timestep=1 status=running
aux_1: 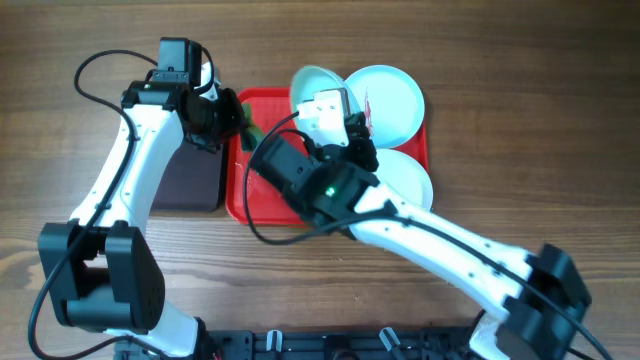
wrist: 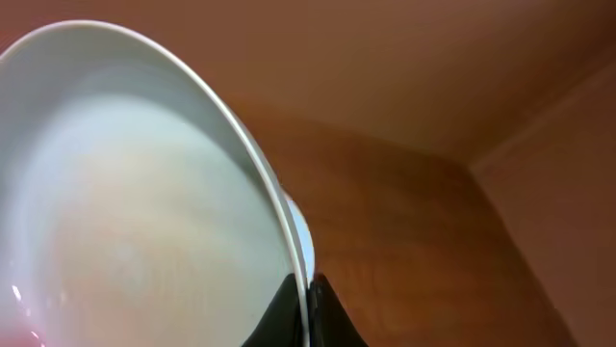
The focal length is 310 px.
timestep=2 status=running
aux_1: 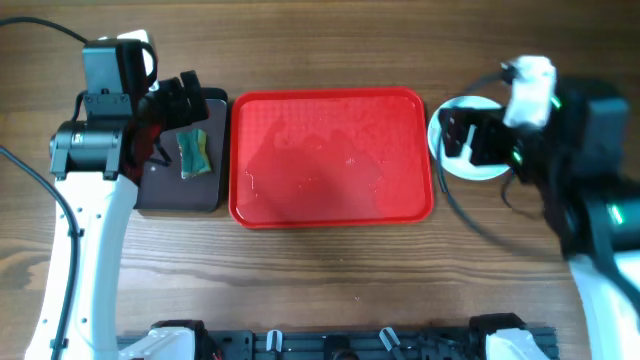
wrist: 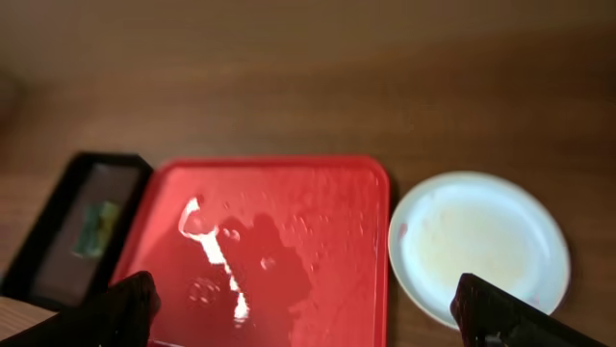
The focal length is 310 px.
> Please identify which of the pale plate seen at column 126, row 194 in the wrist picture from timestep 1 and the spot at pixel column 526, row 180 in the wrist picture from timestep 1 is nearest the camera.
Between the pale plate seen at column 126, row 194 in the wrist picture from timestep 1 and the spot at pixel column 526, row 180 in the wrist picture from timestep 1, the one more in the foreground is the pale plate seen at column 126, row 194 in the wrist picture from timestep 1.
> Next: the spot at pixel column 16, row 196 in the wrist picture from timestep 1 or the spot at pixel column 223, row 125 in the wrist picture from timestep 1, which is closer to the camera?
Comparing the spot at pixel column 16, row 196 in the wrist picture from timestep 1 with the spot at pixel column 223, row 125 in the wrist picture from timestep 1, the nearer to the camera is the spot at pixel column 223, row 125 in the wrist picture from timestep 1.
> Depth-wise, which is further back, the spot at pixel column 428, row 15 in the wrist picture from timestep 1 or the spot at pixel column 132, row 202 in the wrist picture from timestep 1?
For the spot at pixel column 428, row 15 in the wrist picture from timestep 1 versus the spot at pixel column 132, row 202 in the wrist picture from timestep 1, the deeper object is the spot at pixel column 428, row 15 in the wrist picture from timestep 1.
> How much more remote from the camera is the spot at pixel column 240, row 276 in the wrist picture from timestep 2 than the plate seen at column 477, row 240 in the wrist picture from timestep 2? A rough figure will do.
The distance from the camera to the spot at pixel column 240, row 276 in the wrist picture from timestep 2 exceeds that to the plate seen at column 477, row 240 in the wrist picture from timestep 2 by 6 centimeters.
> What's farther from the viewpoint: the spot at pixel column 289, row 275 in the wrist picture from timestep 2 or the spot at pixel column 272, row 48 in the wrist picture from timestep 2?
Given the spot at pixel column 289, row 275 in the wrist picture from timestep 2 and the spot at pixel column 272, row 48 in the wrist picture from timestep 2, the farther one from the lens is the spot at pixel column 272, row 48 in the wrist picture from timestep 2.
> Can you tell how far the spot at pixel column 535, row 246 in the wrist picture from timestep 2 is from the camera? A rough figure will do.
Looking through the camera, the spot at pixel column 535, row 246 in the wrist picture from timestep 2 is about 36 centimeters away.
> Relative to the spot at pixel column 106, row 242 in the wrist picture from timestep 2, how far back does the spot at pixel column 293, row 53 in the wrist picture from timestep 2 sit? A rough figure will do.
Seen from the camera, the spot at pixel column 293, row 53 in the wrist picture from timestep 2 lies further off than the spot at pixel column 106, row 242 in the wrist picture from timestep 2 by about 10 centimeters.
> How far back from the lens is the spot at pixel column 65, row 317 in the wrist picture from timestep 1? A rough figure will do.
The spot at pixel column 65, row 317 in the wrist picture from timestep 1 has a depth from the camera of 13 centimeters.
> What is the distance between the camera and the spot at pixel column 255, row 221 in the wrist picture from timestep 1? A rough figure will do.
The spot at pixel column 255, row 221 in the wrist picture from timestep 1 has a depth from the camera of 10 centimeters.
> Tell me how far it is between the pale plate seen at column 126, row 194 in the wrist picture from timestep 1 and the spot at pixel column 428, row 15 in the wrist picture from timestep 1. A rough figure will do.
A straight line from the pale plate seen at column 126, row 194 in the wrist picture from timestep 1 to the spot at pixel column 428, row 15 in the wrist picture from timestep 1 would be 52 centimeters long.
